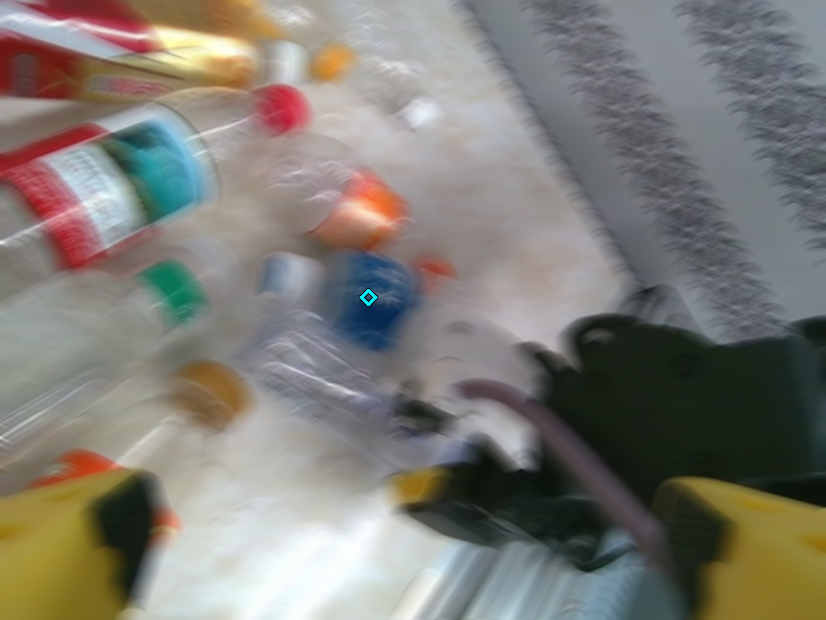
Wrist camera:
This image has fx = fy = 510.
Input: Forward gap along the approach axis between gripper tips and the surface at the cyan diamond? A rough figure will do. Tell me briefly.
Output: 21 centimeters more.
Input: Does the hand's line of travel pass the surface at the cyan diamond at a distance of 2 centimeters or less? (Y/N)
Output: N.
